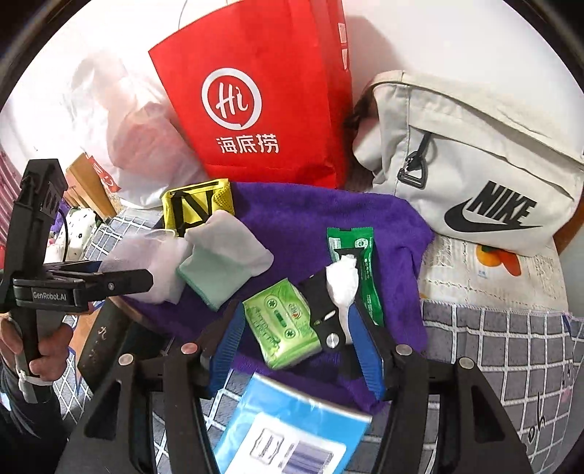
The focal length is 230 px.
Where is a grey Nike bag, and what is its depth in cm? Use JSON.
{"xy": [475, 164], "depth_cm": 15.9}
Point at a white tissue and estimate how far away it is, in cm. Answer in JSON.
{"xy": [343, 281], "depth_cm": 19.4}
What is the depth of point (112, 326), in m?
0.169
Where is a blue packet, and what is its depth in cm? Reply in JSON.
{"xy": [292, 430], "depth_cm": 10.9}
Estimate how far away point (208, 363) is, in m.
0.068
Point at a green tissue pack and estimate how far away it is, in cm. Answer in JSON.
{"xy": [283, 325], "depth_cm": 18.7}
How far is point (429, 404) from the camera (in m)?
0.135
